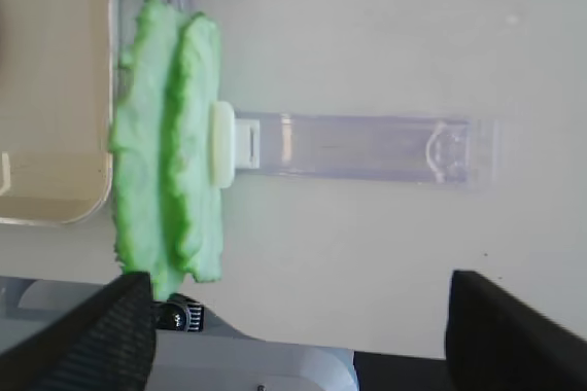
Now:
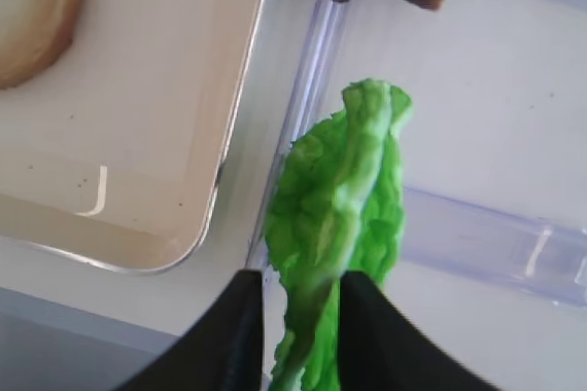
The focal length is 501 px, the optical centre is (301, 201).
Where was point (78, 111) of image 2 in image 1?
[4, 113]
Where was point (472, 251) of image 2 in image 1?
[337, 156]
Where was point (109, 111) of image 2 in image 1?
[26, 108]
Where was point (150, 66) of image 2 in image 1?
[50, 65]
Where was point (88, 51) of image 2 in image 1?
[3, 66]
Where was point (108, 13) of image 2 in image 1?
[12, 34]
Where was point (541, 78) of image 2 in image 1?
[351, 2]
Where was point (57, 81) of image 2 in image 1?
out of view
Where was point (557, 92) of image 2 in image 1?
[367, 9]
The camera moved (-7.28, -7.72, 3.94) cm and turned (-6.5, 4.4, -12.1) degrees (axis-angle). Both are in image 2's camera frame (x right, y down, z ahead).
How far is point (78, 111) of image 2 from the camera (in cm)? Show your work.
Same point in image 1: (4, 113)
Lens distortion: small
With the camera's turn undone = (4, 113) rotated by (6.5, -4.4, 12.1) degrees = (-28, -23)
Shift in y = -23 - 111 = -134 px
Pixels from centre = -23 - 201 = -224 px
Depth = (focal length * move down - pixels from centre * move ahead) / shift = (501 * (-7.72) - (-224) * 3.94) / (-134) = (-3867.72 - (-882.56)) / (-134) = -2985.16 / (-134) = 22.3 cm
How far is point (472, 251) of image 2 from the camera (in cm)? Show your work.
Same point in image 1: (337, 156)
Lens distortion: small
With the camera's turn undone = (337, 156) rotated by (6.5, -4.4, 12.1) degrees = (314, 103)
Shift in x = 314 - 472 = -158 px
Pixels from centre = 314 - 301 = 13 px
Depth = (focal length * move right - pixels from centre * move ahead) / shift = (501 * (-7.28) - 13 * 3.94) / (-158) = (-3647.28 - 51.22) / (-158) = -3698.5 / (-158) = 23.4 cm
